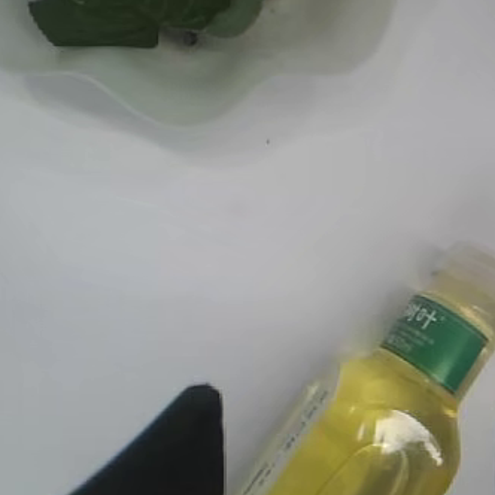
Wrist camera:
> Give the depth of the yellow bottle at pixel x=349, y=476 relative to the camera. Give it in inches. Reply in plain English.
Around 11 inches.
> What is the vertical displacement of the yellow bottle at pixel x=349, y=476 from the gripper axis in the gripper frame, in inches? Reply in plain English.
Just 4 inches down.
